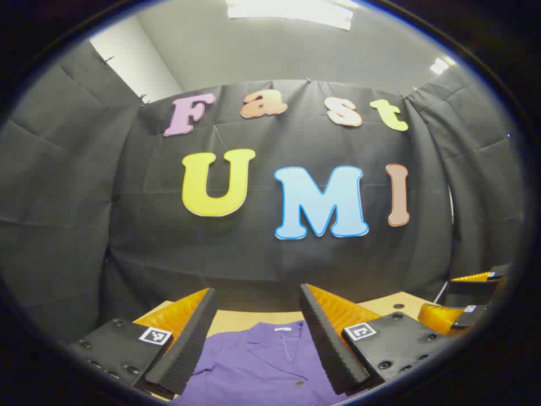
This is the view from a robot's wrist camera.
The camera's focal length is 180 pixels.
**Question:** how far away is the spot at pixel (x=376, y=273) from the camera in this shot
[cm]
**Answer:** 73 cm

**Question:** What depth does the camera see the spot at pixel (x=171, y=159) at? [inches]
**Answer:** 33 in

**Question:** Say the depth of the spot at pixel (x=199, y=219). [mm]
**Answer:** 754 mm

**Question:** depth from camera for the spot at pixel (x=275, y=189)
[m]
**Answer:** 0.78 m

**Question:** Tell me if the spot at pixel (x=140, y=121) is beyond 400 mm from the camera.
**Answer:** yes

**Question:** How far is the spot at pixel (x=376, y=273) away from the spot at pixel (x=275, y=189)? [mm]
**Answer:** 696 mm

